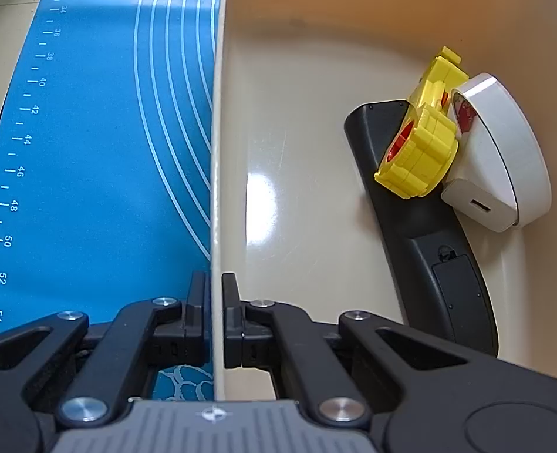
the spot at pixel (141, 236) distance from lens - 21cm.
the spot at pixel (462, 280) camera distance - 22cm.
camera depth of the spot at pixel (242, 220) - 22cm.
